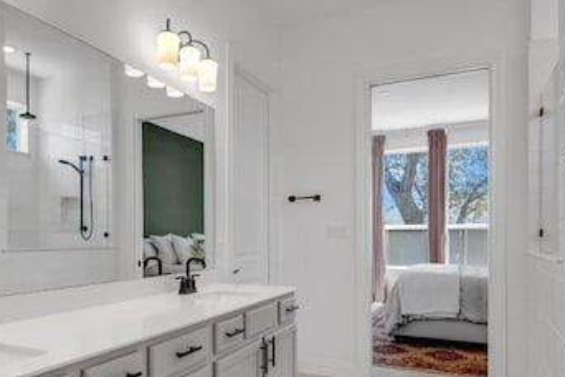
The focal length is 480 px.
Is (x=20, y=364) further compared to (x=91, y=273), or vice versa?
(x=91, y=273)

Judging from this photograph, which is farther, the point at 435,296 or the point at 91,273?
the point at 435,296

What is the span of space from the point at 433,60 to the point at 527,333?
2.02m

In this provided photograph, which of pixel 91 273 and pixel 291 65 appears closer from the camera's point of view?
pixel 91 273

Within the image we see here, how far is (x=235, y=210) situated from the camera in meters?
3.37

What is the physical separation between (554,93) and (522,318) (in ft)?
5.18

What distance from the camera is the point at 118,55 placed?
7.30 feet

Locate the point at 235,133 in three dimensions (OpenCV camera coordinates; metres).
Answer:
(-0.36, -0.39, 3.48)

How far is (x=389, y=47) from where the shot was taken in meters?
3.93

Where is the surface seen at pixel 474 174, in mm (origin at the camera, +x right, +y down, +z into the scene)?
(2797, -163, 7625)

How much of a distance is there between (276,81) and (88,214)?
2480 millimetres

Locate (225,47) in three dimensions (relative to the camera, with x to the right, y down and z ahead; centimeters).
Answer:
(-40, -93, 327)

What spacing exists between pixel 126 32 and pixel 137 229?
949mm

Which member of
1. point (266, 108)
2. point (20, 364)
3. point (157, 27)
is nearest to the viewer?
point (20, 364)

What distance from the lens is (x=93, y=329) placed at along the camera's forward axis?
148cm

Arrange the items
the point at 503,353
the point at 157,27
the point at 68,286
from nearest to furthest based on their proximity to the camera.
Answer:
the point at 68,286 → the point at 157,27 → the point at 503,353

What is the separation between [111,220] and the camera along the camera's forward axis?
2099 millimetres

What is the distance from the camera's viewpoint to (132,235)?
2249 millimetres

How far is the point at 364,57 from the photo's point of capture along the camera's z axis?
3.97 meters

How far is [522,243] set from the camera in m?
3.46

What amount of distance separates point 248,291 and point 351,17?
8.12ft

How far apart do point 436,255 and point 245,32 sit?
5.06 m

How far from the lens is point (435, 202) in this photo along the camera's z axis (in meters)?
7.56
